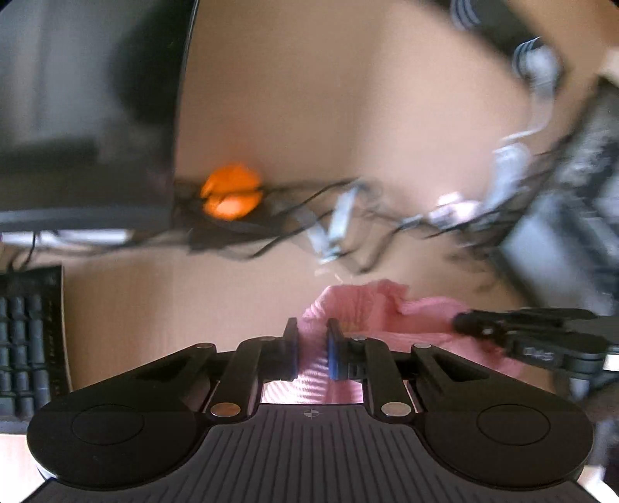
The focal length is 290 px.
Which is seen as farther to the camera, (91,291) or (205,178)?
(205,178)

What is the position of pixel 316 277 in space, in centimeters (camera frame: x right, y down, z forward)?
(0.7, 1.9, 28.6)

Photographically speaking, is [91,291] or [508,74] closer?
[91,291]

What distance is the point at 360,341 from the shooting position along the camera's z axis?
10.6cm

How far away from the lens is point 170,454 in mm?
43

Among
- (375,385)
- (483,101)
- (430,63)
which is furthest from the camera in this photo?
(483,101)

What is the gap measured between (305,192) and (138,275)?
0.220 m

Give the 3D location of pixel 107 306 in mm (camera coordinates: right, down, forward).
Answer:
(-165, 40, 197)

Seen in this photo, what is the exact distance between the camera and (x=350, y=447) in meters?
0.049

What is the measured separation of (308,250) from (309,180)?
0.327 ft

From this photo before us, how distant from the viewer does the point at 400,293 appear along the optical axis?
0.554ft

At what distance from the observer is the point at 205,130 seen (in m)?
0.273

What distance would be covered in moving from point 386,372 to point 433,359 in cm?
1.8

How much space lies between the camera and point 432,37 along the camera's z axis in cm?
24.5

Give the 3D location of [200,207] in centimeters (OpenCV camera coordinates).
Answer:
(-10.4, -4.9, 26.5)

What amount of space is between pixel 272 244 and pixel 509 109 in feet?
1.366

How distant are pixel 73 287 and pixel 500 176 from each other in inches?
24.28

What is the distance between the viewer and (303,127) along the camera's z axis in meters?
0.306

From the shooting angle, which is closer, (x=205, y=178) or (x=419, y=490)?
(x=419, y=490)

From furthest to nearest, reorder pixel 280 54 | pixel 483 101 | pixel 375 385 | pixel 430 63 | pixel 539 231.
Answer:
pixel 539 231
pixel 483 101
pixel 430 63
pixel 280 54
pixel 375 385

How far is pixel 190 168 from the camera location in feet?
0.973

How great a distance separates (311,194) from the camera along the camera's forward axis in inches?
14.29

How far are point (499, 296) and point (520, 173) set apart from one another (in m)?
0.227
